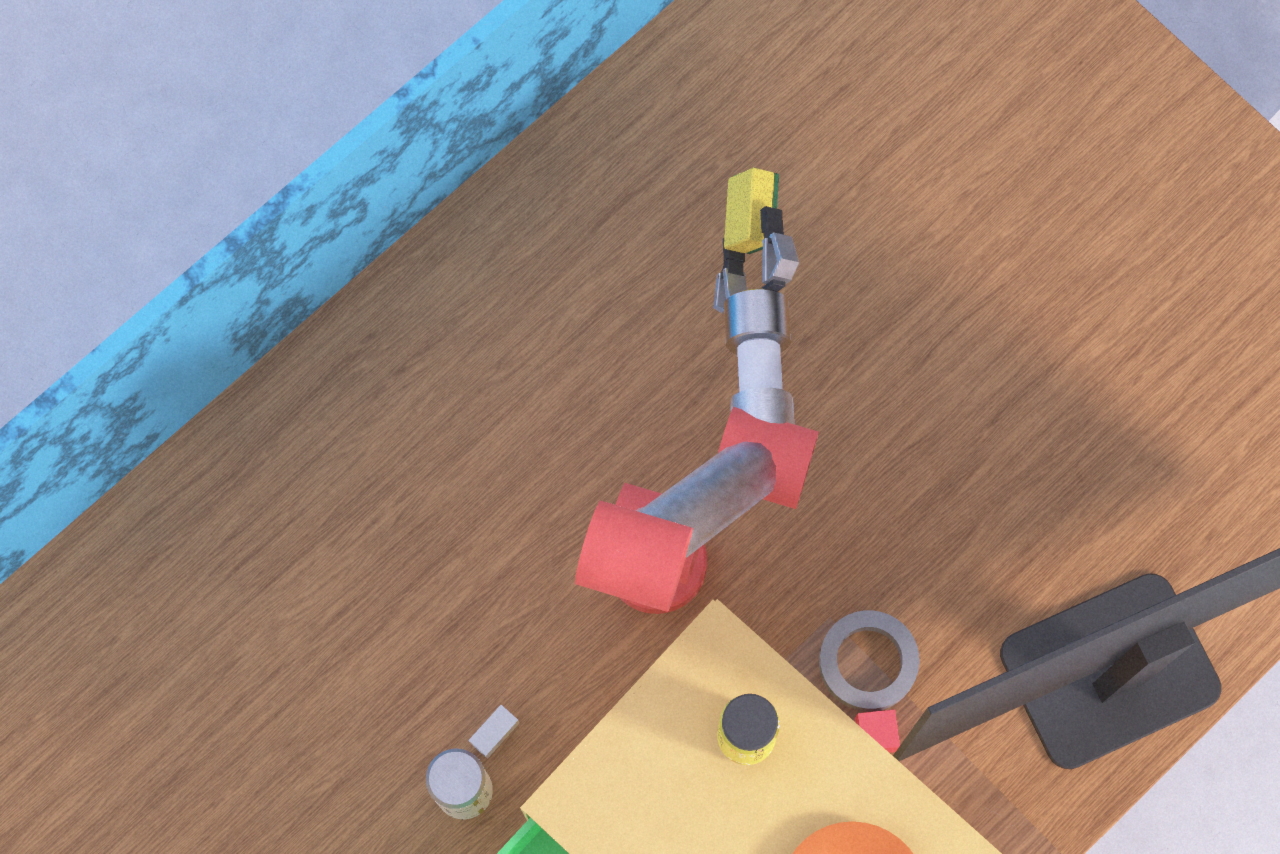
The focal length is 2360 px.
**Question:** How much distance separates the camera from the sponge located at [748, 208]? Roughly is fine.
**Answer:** ~268 cm

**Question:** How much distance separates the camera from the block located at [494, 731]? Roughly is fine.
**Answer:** ~271 cm

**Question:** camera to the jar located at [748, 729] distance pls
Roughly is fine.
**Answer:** ~237 cm

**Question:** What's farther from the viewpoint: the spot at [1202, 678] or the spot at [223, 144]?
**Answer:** the spot at [223, 144]

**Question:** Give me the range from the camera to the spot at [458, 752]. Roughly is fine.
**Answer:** ~260 cm

